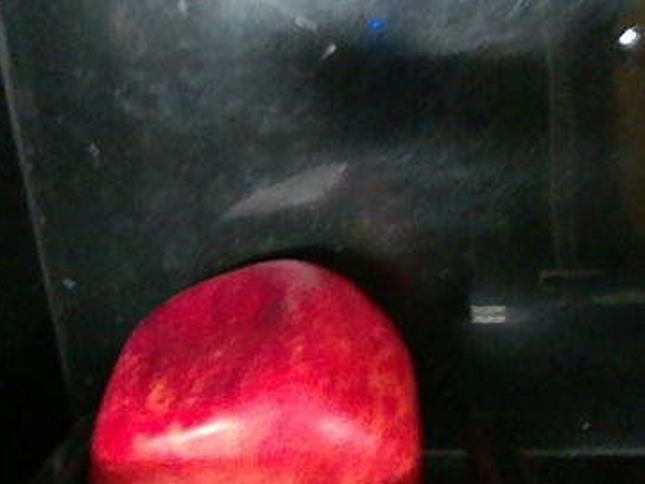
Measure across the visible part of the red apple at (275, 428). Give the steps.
Actual span ≈ 6.4 cm
Edge pixels: (94, 428), (420, 428)
Span in pixels = 420 - 94 = 326 px
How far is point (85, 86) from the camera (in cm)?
16.7
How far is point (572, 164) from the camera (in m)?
0.163
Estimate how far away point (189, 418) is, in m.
0.124
